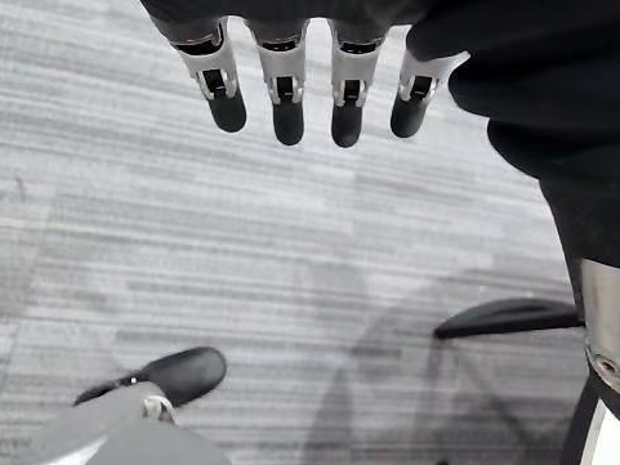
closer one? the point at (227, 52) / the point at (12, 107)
the point at (227, 52)

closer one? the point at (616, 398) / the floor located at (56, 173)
the point at (616, 398)

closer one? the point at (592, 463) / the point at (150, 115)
the point at (592, 463)

